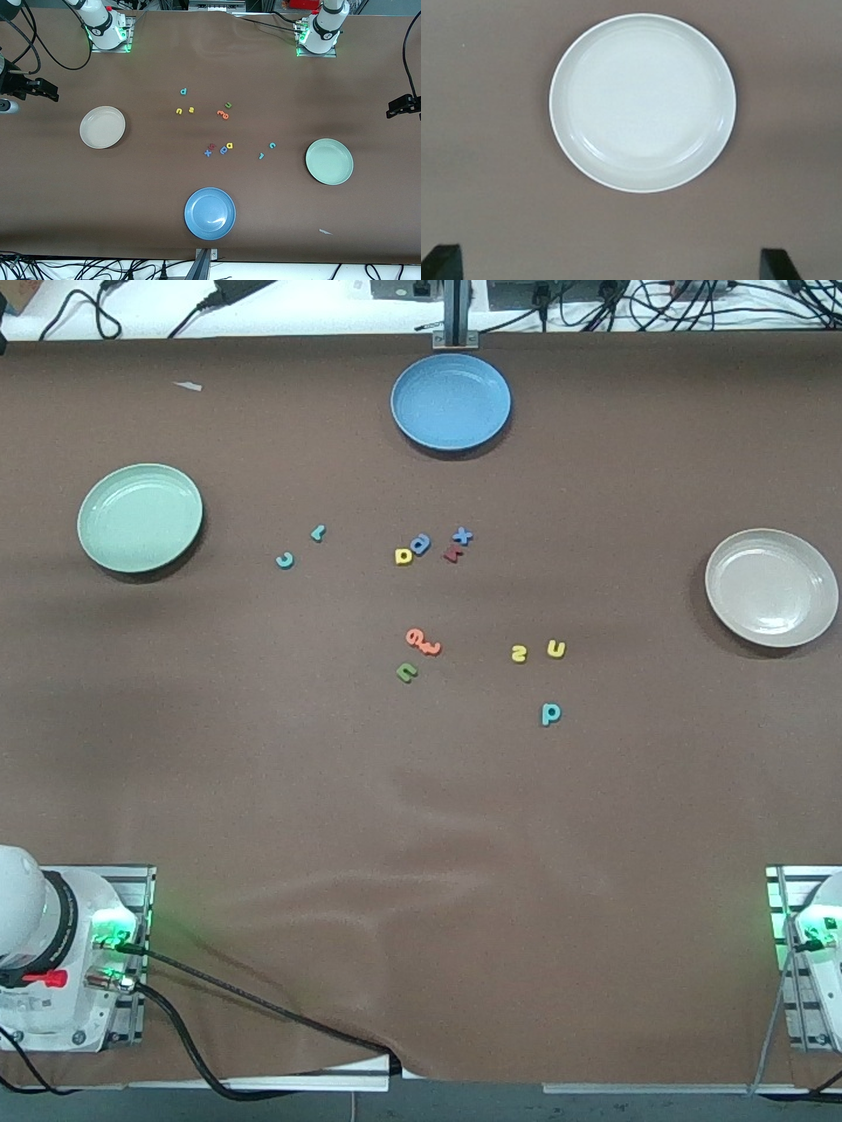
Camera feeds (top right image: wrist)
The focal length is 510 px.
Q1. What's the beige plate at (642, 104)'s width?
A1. Maybe 7.9 inches.

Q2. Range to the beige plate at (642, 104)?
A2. Close to 22.1 inches.

